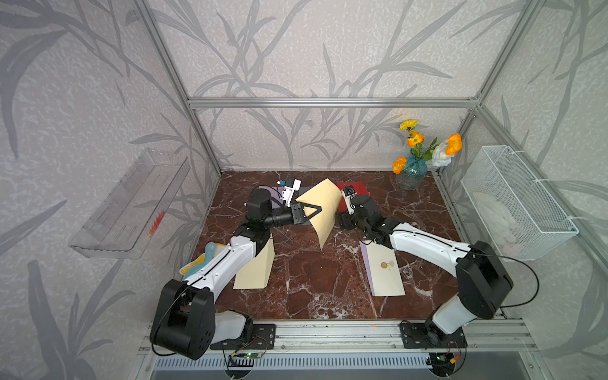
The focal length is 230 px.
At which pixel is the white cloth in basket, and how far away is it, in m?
(502, 222), 0.777 m
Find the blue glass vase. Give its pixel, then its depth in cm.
(413, 176), 107.5 cm
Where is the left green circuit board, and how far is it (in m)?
(250, 355), 0.715 m
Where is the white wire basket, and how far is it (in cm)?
(522, 216), 63.3 cm
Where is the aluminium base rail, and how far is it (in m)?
(491, 336), 0.764 m
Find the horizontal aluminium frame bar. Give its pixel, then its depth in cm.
(192, 103), 95.0 cm
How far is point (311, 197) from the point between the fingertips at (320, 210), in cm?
5.2
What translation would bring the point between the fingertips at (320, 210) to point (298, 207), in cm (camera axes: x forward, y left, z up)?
-6.4, 6.6, 1.4
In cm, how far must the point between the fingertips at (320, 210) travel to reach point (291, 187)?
12.0
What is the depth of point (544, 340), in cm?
70.9
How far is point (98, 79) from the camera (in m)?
0.60
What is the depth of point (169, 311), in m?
0.42
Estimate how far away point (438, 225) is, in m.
1.02
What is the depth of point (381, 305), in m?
0.82
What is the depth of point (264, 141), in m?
1.14
